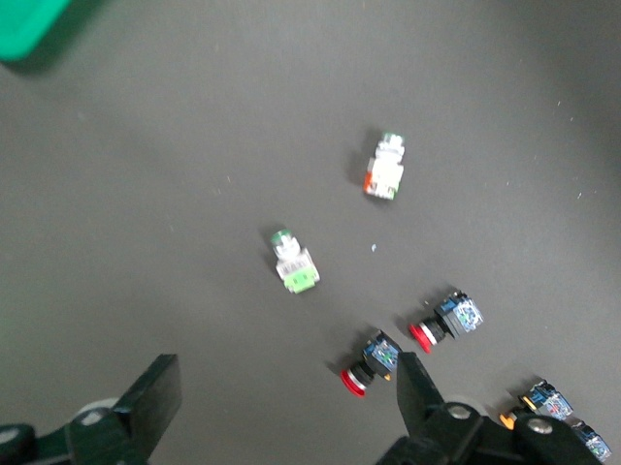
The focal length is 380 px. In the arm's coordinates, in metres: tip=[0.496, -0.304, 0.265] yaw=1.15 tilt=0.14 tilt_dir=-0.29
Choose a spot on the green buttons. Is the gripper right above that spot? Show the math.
Green buttons: at (293, 263)
Where the gripper would land: (299, 243)
Offset right in the picture ≈ -0.007 m
Offset up in the picture ≈ -0.019 m
Picture right, in the arm's axes = (cos(yaw), sin(yaw)) = (cos(1.15), sin(1.15)) = (0.408, 0.913)
Picture up, in the arm's axes = (-sin(yaw), cos(yaw)) = (-0.913, 0.408)
Move = offset right × picture right + offset up × picture up = -0.007 × (0.408, 0.913) + (-0.019) × (-0.913, 0.408) = (0.014, -0.014) m
New position = tip + move = (0.496, -0.304) + (0.014, -0.014) = (0.510, -0.318) m
Length of the move = √(0.014² + (-0.014)²) = 0.01980 m
Lined up (within 0.02 m)? 0.01980 < 0.02, so yes
